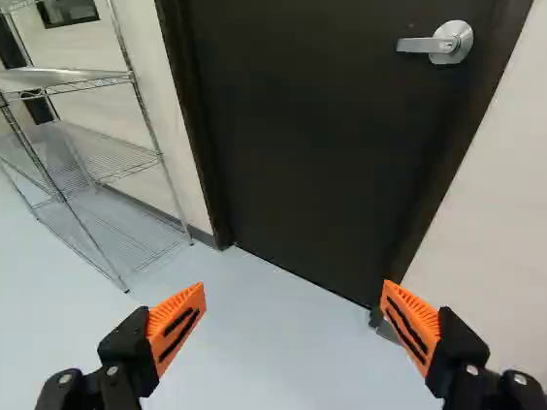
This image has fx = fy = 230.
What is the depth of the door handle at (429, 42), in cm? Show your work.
Real size ≈ 15.1 cm
Edges: (398, 42), (472, 42)
Size in pixels = 472 − 398 = 74 px
Distance = focal length × real size / size in pixels = 230 × 15.1 / 74 = 46.9 cm
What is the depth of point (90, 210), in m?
1.80
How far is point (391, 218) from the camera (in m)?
0.78
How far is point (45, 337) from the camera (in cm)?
102.8
